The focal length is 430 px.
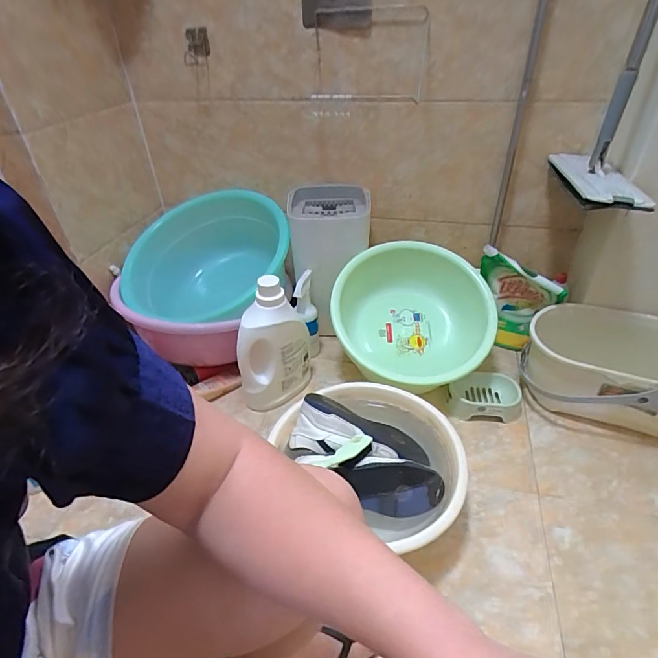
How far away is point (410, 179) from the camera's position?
3.629 feet

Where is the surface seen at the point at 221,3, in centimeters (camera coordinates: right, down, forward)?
(-20.9, -63.5, 83.8)

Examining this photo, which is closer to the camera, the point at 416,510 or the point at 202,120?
the point at 416,510

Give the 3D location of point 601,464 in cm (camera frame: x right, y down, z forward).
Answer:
(54.6, 27.0, 85.9)

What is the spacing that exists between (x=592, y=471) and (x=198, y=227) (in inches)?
41.63

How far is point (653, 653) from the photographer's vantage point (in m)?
0.614

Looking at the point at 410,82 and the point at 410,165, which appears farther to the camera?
the point at 410,165

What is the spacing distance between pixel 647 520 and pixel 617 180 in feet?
2.043

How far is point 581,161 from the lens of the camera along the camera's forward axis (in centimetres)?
88.0

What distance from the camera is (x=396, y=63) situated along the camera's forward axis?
87.1cm

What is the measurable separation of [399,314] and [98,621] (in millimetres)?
900

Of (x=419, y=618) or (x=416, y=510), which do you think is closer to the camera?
(x=419, y=618)

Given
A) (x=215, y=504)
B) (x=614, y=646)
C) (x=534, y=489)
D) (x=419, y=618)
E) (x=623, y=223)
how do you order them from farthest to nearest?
(x=623, y=223) > (x=534, y=489) > (x=614, y=646) > (x=215, y=504) > (x=419, y=618)

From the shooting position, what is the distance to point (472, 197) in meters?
1.075

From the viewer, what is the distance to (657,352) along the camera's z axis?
33.70 inches

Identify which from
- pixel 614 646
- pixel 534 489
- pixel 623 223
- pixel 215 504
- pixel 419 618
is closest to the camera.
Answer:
pixel 419 618

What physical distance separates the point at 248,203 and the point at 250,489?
3.001 feet

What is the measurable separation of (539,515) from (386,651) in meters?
0.653

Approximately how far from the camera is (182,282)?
1.180m

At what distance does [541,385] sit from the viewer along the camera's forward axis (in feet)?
3.084

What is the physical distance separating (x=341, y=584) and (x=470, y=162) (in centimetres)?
101.0

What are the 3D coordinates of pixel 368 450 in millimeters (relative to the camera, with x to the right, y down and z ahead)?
(69, 214, 757)

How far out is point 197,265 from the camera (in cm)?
115.8
